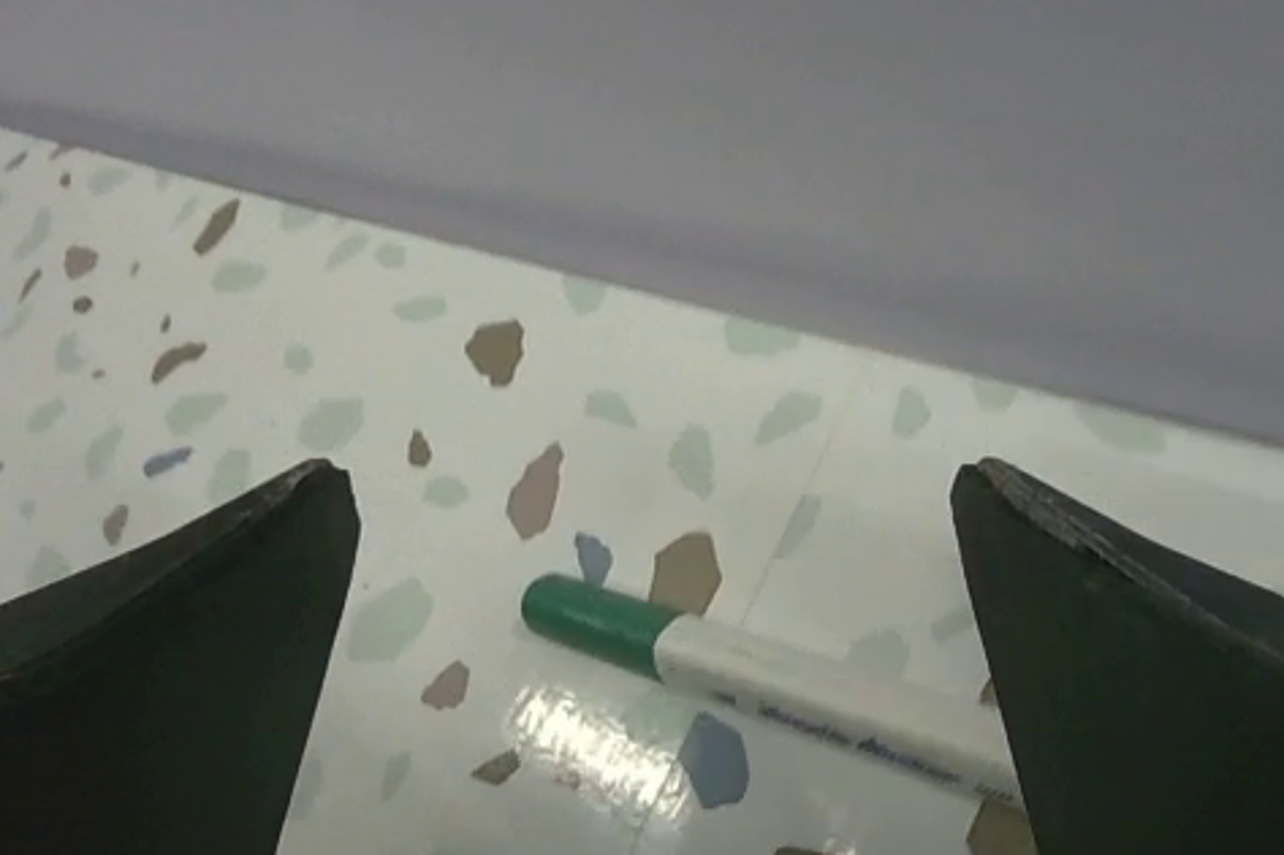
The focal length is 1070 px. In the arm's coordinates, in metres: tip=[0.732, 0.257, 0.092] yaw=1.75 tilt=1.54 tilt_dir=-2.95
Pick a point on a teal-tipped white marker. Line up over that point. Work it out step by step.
Teal-tipped white marker: at (943, 736)
Spot straight below the gripper: (766, 624)
Offset right in the picture ≈ 0.026 m
Offset up in the picture ≈ -0.022 m
Picture right, in the arm's axes = (cos(yaw), sin(yaw)) = (cos(1.75), sin(1.75)) = (-0.178, 0.984)
Picture up, in the arm's axes = (-sin(yaw), cos(yaw)) = (-0.984, -0.178)
Move = offset right * picture right + offset up * picture up = 0.026 * (-0.178, 0.984) + (-0.022) * (-0.984, -0.178) = (0.017, 0.029) m
Target = tip + move = (0.732, 0.257) + (0.017, 0.029) = (0.749, 0.286) m
Length of the move = sqrt(0.017^2 + 0.029^2) = 0.034 m
Lined up to begin with (within 0.02 m)? 0.034 >= 0.02, so no
